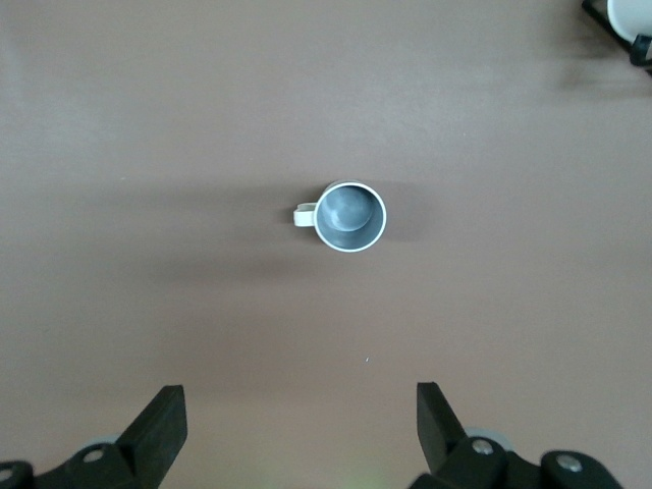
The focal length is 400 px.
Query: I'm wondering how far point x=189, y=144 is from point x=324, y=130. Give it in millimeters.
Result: 182
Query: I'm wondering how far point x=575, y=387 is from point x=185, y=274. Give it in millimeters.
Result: 622
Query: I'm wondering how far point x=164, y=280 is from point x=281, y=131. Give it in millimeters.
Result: 277
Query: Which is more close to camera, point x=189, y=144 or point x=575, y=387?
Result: point x=189, y=144
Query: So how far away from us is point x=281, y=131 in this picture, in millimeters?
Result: 523
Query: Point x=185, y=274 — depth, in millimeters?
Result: 577
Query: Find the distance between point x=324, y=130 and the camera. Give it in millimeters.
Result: 521
